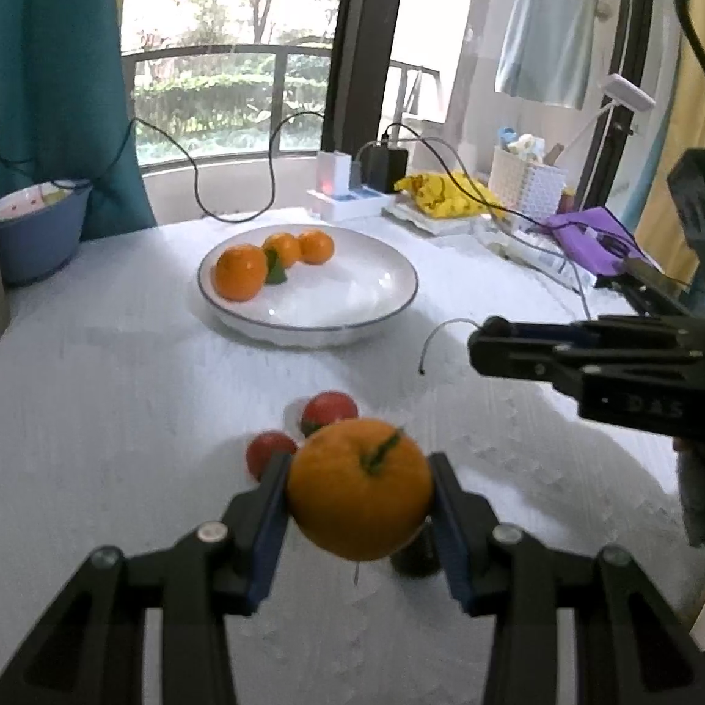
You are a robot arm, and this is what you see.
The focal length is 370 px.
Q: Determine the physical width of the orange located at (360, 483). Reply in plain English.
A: About 3.9 cm, judging by the image.
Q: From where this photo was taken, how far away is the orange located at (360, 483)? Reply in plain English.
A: Depth: 9.0 cm.
